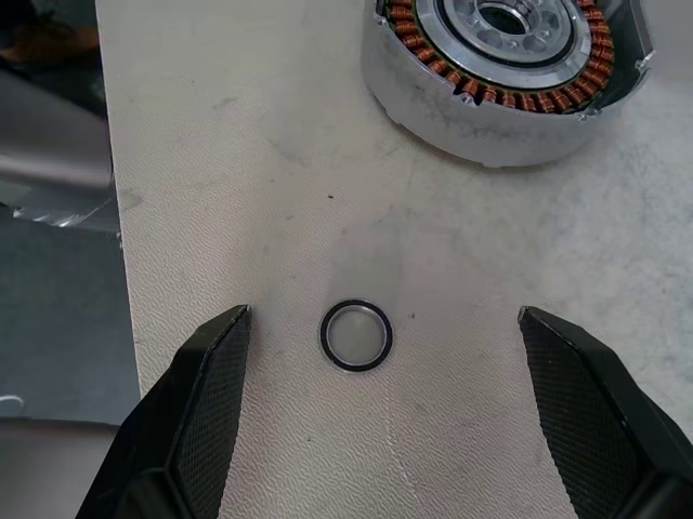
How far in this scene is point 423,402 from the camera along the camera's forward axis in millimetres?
110

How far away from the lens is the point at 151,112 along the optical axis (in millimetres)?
136

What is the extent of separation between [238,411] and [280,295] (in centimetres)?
3.6

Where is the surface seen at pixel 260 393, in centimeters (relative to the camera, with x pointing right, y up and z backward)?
(-2.0, -3.4, -10.7)

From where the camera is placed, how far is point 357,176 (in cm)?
13.4

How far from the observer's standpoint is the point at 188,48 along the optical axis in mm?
149

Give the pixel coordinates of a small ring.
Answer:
(356, 336)

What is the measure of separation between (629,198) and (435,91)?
0.255 ft

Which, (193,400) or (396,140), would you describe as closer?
(193,400)

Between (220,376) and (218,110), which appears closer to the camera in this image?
(220,376)

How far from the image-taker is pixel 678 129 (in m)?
0.156

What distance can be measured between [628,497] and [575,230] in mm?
91

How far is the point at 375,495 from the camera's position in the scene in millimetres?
101

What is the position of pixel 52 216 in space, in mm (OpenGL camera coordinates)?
(-245, 35, -362)

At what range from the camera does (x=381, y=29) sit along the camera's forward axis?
127 mm

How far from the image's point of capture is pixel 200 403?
71 mm

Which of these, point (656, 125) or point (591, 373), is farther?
point (656, 125)

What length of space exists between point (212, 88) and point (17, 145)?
0.233 meters
